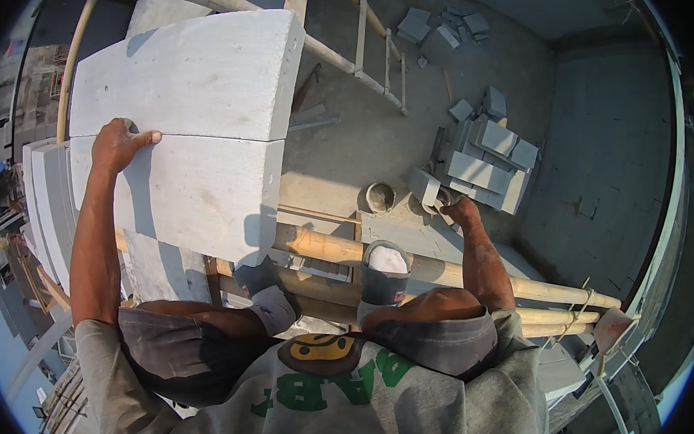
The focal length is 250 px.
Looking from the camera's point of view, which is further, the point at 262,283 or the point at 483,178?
the point at 483,178

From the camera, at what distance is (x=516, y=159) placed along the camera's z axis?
162.4 cm

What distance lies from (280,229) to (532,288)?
72.7cm

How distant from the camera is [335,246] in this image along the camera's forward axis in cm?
53.8

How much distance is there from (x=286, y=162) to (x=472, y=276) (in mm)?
2247

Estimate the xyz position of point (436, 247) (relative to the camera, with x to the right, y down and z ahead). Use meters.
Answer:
(0.762, 0.260, 2.003)

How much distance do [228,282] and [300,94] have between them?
1.998 metres

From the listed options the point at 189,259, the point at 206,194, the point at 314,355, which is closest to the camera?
the point at 314,355

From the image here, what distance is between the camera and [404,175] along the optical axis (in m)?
2.349

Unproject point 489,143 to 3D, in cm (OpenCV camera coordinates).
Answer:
(105.5, -54.6, 155.5)

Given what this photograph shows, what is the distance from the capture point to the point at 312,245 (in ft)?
1.757

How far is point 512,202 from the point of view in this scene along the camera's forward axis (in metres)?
1.998

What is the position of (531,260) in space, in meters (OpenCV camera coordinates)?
(1.996, 0.455, 2.104)

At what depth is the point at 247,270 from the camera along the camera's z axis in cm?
51.5

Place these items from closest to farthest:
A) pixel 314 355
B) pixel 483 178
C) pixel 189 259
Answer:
pixel 314 355, pixel 189 259, pixel 483 178

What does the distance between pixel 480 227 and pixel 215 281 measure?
2.067ft

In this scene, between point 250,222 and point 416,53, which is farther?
point 416,53

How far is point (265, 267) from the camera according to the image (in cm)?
53.5

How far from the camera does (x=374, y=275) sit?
502 mm

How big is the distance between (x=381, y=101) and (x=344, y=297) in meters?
2.006

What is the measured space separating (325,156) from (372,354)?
7.303ft

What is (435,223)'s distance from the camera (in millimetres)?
2457
